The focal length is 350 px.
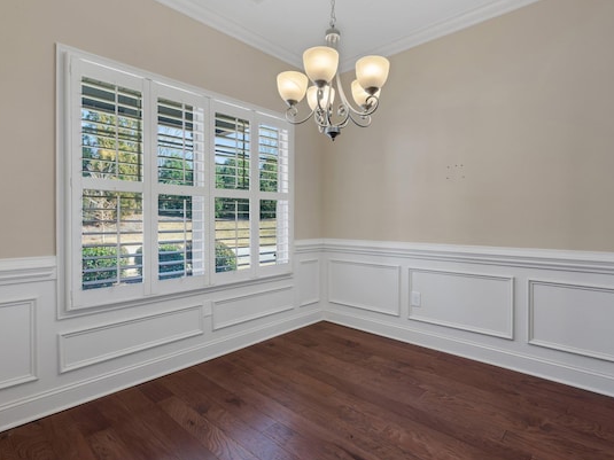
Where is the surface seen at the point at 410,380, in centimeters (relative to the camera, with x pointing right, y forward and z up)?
(79, 264, -115)

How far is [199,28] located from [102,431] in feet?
9.91

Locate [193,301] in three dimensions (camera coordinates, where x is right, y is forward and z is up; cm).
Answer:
(-95, 295, -60)

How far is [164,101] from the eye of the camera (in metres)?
2.70

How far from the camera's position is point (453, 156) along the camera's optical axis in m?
3.05

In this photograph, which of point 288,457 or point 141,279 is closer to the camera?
point 288,457

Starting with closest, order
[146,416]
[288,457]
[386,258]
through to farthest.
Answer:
[288,457] → [146,416] → [386,258]

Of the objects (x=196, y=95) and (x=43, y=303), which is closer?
(x=43, y=303)

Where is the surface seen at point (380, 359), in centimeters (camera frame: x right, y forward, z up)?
(64, 301, -113)

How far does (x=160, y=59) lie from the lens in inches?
106

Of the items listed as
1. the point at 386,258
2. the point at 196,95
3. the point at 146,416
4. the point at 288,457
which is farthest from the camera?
the point at 386,258

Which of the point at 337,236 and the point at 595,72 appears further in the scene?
the point at 337,236

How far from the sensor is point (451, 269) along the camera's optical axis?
3089 millimetres

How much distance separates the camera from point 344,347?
3296 millimetres

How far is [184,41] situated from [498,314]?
345cm

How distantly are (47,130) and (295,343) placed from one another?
259 centimetres

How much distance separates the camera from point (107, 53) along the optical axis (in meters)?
2.43

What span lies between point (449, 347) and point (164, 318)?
2.47 metres

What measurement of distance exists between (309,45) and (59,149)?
2.43 m

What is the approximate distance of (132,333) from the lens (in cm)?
260

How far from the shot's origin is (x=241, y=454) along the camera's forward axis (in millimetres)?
1867

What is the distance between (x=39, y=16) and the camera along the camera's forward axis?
2168 mm

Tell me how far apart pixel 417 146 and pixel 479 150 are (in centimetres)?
57
